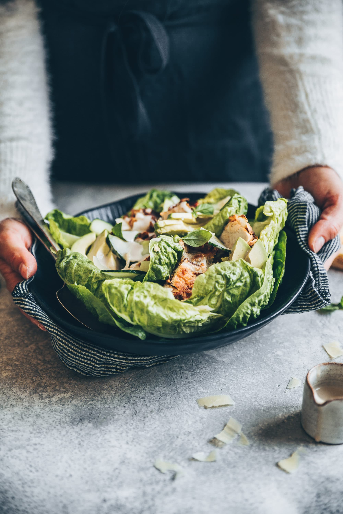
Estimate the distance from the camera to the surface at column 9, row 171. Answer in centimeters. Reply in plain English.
The surface at column 9, row 171 sits 77.5 cm from the camera.

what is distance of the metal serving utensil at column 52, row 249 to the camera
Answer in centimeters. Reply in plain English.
Seen from the camera, the metal serving utensil at column 52, row 249 lies at a depth of 63.1 cm.

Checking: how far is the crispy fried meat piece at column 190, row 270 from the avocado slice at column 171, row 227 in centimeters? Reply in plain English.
Measured in 3D, the distance from the crispy fried meat piece at column 190, row 270 to the avocado slice at column 171, row 227 is 7.7 cm.

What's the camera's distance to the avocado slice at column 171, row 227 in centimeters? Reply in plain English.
From the lens, the avocado slice at column 171, row 227 is about 60.5 cm away.

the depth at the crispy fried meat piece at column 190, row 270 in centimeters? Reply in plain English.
The picture puts the crispy fried meat piece at column 190, row 270 at a depth of 54.6 cm.

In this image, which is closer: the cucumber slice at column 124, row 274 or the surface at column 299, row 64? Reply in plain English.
Looking at the cucumber slice at column 124, row 274 and the surface at column 299, row 64, the camera sits closer to the cucumber slice at column 124, row 274.

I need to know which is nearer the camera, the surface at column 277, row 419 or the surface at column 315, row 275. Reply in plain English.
Between the surface at column 277, row 419 and the surface at column 315, row 275, the one closer to the camera is the surface at column 277, row 419.

